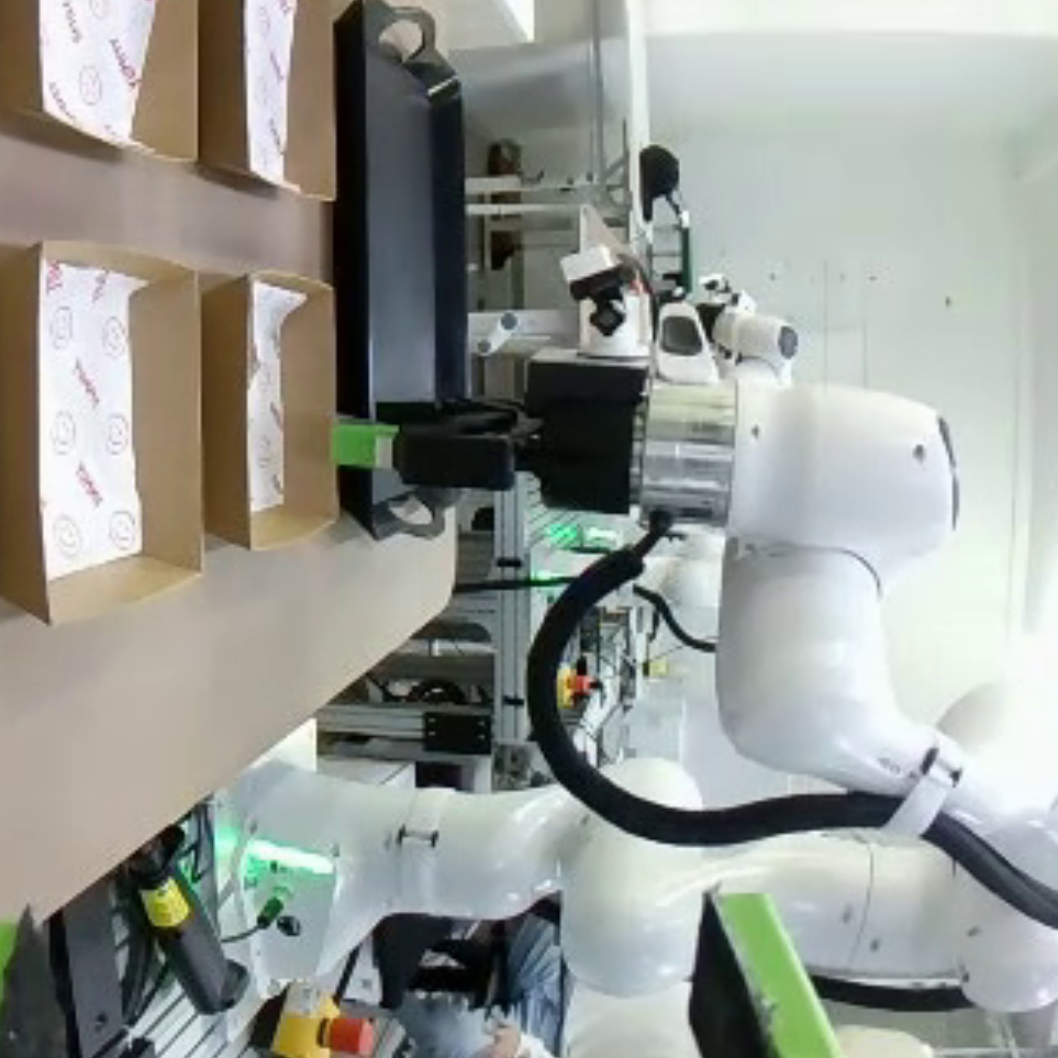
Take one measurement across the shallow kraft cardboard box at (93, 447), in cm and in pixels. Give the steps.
True size ≈ 15.5 cm
Edge pixels: (90, 244), (96, 610)
Size in pixels = √((96 - 90)² + (610 - 244)²) = 366 px
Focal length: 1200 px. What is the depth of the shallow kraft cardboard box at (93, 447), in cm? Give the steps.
Distance = focal length · true size / size in pixels = 1200 · 15.5 / 366 = 50.8 cm
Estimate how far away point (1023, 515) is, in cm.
426.4
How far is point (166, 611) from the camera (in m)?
0.58
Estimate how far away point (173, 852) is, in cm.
85.3
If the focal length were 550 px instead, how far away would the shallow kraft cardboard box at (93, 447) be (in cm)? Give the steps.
Distance = focal length · true size / size in pixels = 550 · 15.5 / 366 = 23.3 cm
